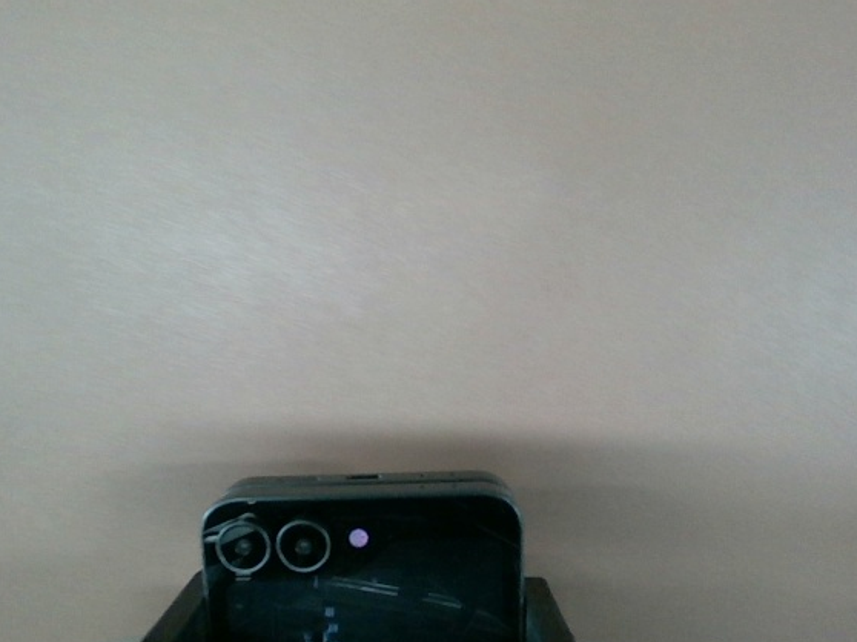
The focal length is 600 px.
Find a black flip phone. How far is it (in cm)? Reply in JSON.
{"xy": [364, 595], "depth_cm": 12.8}
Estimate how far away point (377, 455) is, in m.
0.189
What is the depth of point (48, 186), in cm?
17.9
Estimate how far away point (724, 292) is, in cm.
19.5
